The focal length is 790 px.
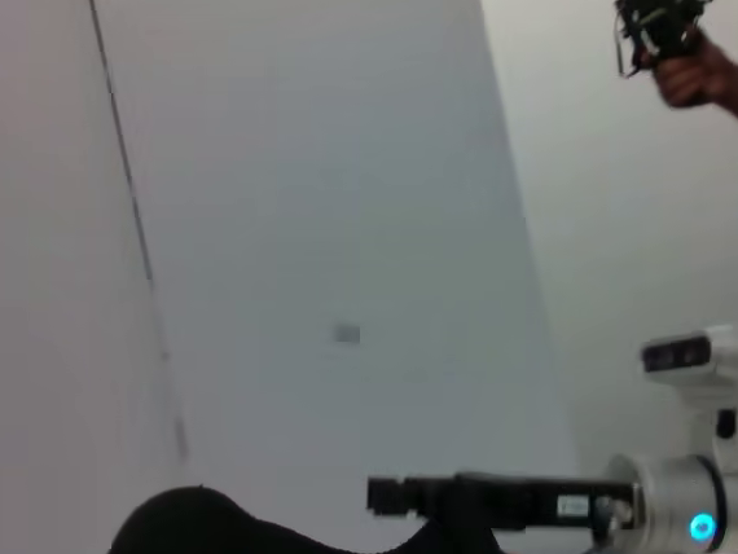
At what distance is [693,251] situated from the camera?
1.93 meters

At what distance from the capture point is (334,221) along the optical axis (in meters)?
0.85

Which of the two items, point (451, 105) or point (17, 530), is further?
point (451, 105)

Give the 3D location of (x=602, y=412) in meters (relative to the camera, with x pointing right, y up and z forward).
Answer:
(0.576, -0.335, 1.970)

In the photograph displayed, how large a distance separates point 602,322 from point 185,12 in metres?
1.40

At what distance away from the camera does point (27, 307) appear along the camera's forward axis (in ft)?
2.10

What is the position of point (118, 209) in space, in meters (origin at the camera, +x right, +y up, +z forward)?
(-0.260, 0.071, 0.818)

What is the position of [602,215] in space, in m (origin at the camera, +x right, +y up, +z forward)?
(0.572, 0.151, 1.957)

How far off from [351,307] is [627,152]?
131.9 cm

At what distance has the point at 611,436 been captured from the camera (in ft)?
6.47

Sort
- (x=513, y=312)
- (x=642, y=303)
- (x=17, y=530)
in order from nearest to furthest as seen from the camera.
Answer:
(x=17, y=530) < (x=513, y=312) < (x=642, y=303)

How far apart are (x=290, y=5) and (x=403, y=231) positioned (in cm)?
27.3

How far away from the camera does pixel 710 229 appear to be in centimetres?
192.6

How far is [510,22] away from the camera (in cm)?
196.8

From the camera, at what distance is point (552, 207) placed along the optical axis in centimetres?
197.2

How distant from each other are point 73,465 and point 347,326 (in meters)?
0.31

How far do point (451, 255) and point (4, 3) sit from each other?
486 millimetres

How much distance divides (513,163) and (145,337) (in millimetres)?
421

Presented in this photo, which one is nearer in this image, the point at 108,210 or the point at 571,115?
the point at 108,210

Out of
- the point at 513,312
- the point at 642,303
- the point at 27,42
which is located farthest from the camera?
the point at 642,303

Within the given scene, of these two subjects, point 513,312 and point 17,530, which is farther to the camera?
point 513,312

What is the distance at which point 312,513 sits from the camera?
847 millimetres

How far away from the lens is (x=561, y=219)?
6.465 feet
